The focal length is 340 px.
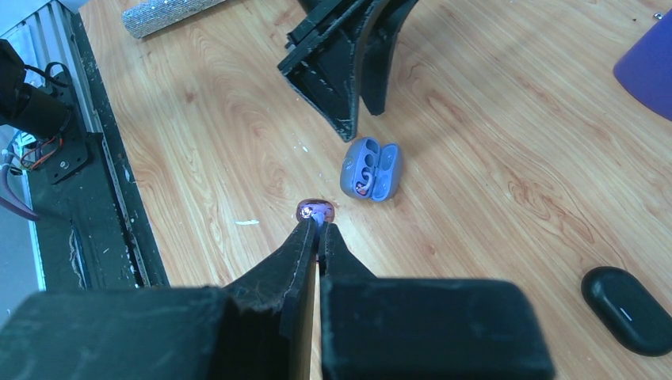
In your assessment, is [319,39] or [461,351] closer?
[461,351]

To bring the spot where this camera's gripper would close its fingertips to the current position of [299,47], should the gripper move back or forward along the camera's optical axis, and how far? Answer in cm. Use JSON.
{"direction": "forward", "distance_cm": 10.8}

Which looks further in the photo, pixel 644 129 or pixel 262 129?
pixel 262 129

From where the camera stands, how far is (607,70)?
0.33 metres

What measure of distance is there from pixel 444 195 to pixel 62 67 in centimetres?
64.1

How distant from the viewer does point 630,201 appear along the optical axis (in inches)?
11.43

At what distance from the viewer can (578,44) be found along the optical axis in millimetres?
347

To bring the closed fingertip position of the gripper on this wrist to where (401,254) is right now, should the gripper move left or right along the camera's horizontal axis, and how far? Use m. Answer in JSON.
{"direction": "right", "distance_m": 0.072}

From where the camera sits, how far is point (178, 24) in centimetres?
52.5

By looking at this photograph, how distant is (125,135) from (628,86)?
1.944 ft

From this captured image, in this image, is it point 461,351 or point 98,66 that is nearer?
point 461,351

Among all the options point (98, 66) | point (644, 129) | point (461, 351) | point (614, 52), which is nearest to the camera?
point (461, 351)

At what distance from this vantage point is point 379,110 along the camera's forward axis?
0.36 meters

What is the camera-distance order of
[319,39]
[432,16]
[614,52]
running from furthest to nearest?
1. [432,16]
2. [614,52]
3. [319,39]

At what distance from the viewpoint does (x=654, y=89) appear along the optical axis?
29.4 cm

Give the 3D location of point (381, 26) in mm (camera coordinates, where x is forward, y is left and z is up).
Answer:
(315, -46, 150)

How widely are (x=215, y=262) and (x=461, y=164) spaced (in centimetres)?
28.1

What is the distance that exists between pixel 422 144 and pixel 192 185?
0.28 metres

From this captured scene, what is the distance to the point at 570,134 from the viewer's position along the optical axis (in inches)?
12.62

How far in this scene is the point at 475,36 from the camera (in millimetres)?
381

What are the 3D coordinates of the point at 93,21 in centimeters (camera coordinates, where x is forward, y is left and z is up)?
(58.8, 41.7, 29.1)

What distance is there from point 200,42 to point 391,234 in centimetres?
39.8

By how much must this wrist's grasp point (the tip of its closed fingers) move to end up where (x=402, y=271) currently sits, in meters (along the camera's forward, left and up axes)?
(0.172, -0.072, -0.061)

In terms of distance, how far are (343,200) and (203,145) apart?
0.20 metres

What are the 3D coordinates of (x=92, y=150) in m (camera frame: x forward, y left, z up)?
(0.479, 0.342, 0.053)

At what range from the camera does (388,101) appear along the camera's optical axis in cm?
38.4

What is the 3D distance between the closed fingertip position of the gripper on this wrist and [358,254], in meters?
0.20
